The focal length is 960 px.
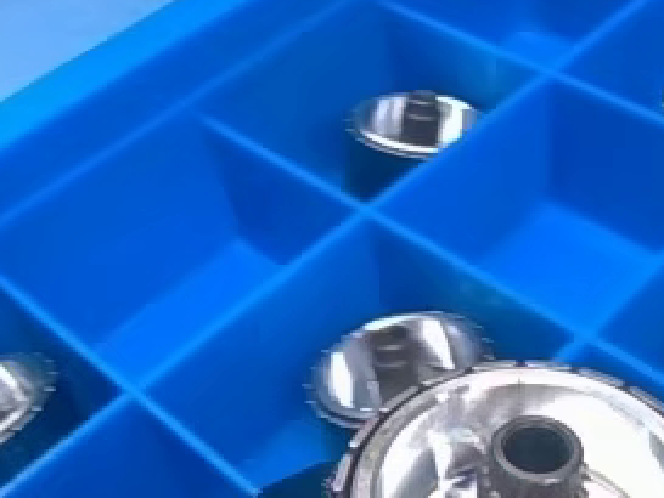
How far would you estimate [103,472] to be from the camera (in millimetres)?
157

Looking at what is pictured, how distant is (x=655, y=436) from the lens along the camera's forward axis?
84mm

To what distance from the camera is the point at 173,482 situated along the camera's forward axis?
0.167 m

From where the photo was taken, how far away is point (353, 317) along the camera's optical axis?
0.186m

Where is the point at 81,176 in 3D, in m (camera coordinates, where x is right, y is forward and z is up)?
(-0.047, 0.187, 0.013)

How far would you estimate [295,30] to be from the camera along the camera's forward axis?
213 millimetres

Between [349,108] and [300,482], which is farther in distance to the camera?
[349,108]

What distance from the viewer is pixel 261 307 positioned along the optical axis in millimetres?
170

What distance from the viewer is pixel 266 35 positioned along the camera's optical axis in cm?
20.8

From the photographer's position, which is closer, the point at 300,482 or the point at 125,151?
the point at 300,482

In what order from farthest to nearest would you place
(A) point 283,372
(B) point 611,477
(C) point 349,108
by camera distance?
(C) point 349,108 → (A) point 283,372 → (B) point 611,477

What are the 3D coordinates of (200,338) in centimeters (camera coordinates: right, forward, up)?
(-2.2, 16.4, -1.6)

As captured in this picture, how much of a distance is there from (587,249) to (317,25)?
76 mm

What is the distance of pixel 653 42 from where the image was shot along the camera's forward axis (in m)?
0.217

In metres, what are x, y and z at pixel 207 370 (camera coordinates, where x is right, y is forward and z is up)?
(-0.021, 0.166, -0.021)

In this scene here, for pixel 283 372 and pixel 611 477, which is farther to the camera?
pixel 283 372

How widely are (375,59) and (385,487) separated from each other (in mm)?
161

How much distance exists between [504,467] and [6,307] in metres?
0.131

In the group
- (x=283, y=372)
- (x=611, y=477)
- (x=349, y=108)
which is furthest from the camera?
(x=349, y=108)

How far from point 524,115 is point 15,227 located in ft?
0.335

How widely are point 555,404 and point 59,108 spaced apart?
12.2cm

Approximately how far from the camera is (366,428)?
88 millimetres
